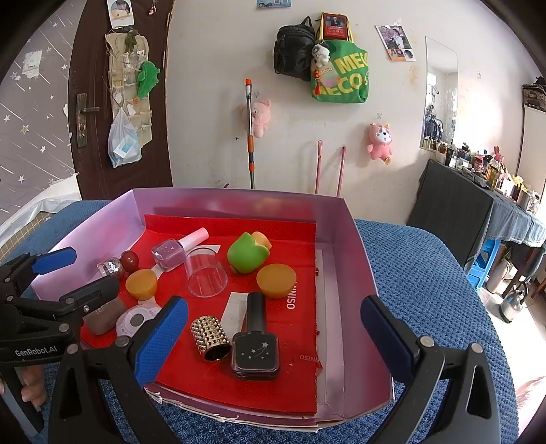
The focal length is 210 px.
Estimate the camera's range to the surface at (244, 223).
26.9 cm
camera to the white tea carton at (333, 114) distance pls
not in frame
What's the distance to the surface at (162, 352) from the camera position?
7.3 cm
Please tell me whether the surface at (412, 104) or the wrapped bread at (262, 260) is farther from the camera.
not in the image
Give a pixel on the red liner, and its distance along the optical axis in cm.
(300, 348), 15.2 cm
